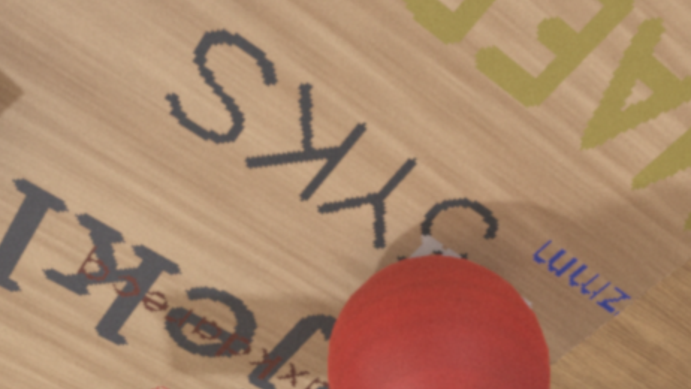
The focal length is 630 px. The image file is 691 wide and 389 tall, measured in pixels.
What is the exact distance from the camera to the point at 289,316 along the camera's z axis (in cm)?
13.6

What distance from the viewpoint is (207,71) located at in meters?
0.108

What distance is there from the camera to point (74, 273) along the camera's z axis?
0.131 m

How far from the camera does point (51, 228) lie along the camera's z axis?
126 millimetres

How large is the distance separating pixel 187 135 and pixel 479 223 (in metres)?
0.058

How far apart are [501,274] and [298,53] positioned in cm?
6.1

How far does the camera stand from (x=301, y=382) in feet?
0.478

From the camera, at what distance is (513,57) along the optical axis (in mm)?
106

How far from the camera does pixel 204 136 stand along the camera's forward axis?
0.376 ft

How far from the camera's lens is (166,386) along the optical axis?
148 mm

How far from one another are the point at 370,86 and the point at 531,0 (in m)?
0.029

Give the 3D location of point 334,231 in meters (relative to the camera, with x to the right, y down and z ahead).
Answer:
(-0.002, 0.007, 0.124)

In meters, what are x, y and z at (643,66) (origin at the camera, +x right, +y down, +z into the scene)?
(0.050, -0.021, 0.106)
